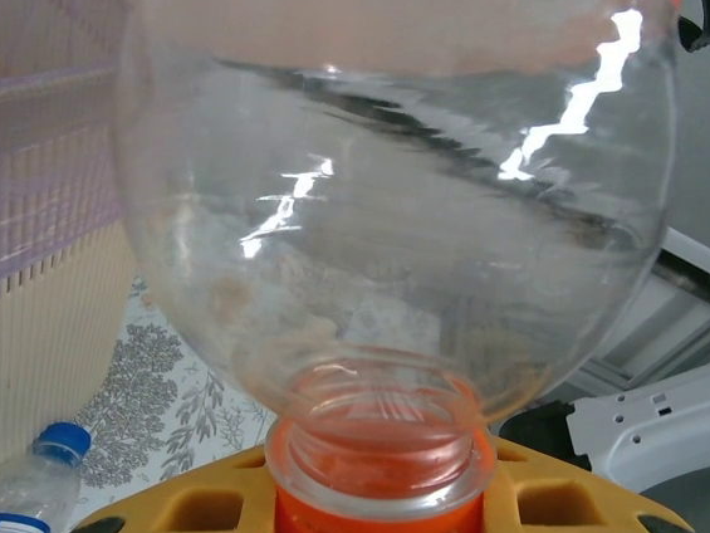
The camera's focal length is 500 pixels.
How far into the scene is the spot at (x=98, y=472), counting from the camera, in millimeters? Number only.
360
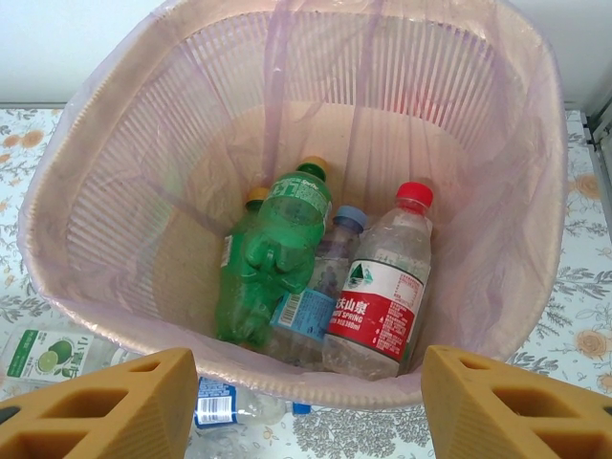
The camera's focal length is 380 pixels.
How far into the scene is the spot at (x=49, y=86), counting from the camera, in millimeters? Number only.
711
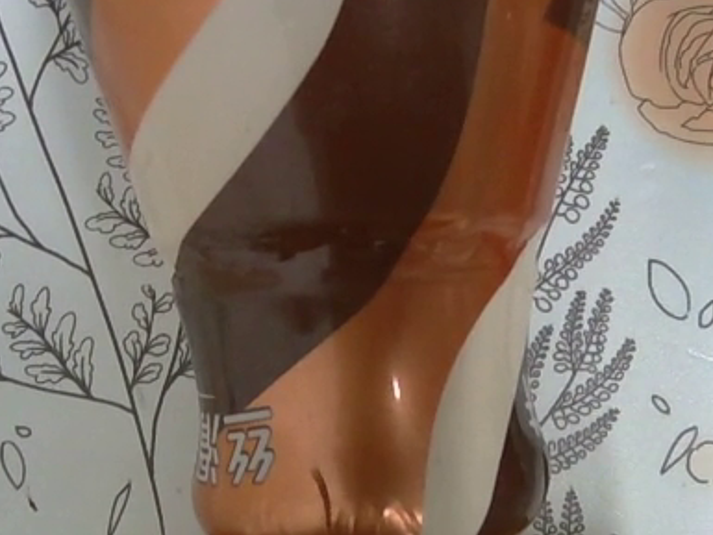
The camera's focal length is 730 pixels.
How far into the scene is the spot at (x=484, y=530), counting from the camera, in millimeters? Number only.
63
